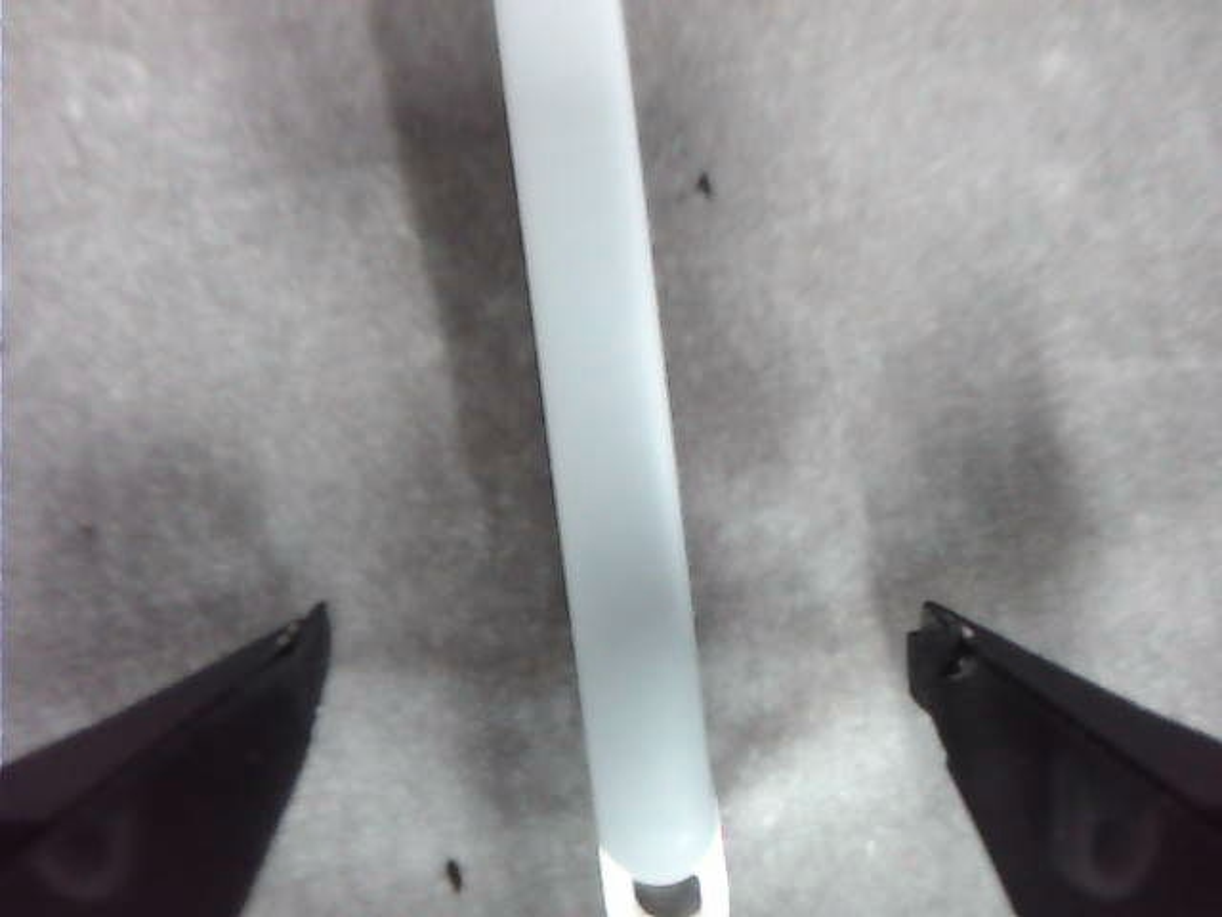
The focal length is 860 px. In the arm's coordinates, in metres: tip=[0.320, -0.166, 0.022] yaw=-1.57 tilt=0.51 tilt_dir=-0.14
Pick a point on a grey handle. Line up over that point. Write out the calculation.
Grey handle: at (602, 478)
Going straight down, the gripper lands at: (625, 635)
Error right in the image ≈ -0.004 m
Error up in the image ≈ 0.023 m
Image right, in the arm's axes = (cos(yaw), sin(yaw)) = (cos(-1.57), sin(-1.57)) = (0.001, -1.000)
Image up, in the arm's axes = (-sin(yaw), cos(yaw)) = (1.000, 0.001)
Move = error right × image right + error up × image up = -0.004 × (0.001, -1.000) + 0.023 × (1.000, 0.001) = (0.023, 0.004) m
New position = tip + move = (0.320, -0.166) + (0.023, 0.004) = (0.343, -0.162) m
Distance to move = √(0.023² + 0.004²) = 0.023 m
Already lined up (within 0.02 m)? 0.023 ≥ 0.02, so no
